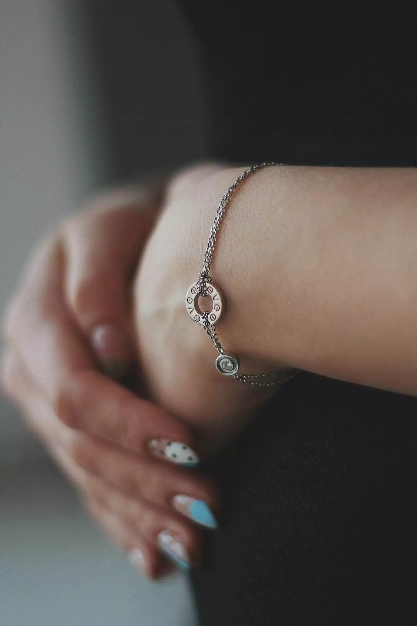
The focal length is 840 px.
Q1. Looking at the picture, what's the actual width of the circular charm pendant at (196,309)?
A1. 0.011 meters.

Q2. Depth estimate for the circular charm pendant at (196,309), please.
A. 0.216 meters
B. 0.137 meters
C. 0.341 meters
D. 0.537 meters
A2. A

